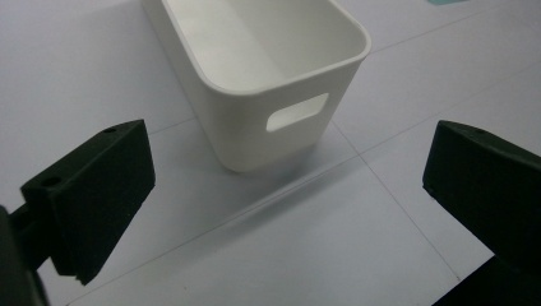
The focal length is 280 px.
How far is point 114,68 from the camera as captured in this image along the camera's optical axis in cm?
25.2

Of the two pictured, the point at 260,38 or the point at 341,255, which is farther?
the point at 260,38

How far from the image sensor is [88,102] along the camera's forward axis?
230 millimetres

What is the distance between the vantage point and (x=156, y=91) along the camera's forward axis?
24.2 centimetres

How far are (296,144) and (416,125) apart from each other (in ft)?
0.39

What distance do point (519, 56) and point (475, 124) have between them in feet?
0.44

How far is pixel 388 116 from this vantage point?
24.9cm

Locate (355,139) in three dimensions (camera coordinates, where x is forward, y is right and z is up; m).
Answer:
(0.233, 0.071, 0.012)

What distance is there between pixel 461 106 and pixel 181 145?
258 mm

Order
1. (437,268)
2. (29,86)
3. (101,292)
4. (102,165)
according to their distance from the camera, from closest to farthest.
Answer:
1. (102,165)
2. (101,292)
3. (437,268)
4. (29,86)

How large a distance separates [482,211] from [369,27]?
299 mm

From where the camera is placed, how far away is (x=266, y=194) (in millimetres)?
201

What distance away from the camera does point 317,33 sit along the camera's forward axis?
19.3cm

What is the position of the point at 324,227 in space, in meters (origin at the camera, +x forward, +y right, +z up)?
(0.192, 0.037, -0.052)

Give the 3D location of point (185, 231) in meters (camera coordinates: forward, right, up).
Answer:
(0.183, -0.056, -0.052)

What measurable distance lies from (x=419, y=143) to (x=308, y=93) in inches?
5.60

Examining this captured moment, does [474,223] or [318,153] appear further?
[318,153]

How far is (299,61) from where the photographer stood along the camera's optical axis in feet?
0.75

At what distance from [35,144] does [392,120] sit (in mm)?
289

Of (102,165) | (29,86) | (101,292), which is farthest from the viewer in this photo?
(29,86)

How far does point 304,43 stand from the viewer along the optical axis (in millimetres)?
212

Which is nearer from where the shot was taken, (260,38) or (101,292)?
(101,292)

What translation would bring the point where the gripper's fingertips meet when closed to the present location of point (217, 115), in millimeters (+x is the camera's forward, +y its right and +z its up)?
(36, -32, 15)

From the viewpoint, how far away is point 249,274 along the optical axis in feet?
0.57

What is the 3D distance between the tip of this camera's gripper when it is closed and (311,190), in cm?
10.6

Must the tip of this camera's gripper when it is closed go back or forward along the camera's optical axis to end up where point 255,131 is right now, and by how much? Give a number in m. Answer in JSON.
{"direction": "forward", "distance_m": 0.049}

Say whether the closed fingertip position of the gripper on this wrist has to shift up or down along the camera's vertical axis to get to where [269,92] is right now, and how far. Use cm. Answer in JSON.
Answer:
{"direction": "up", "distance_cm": 2.4}
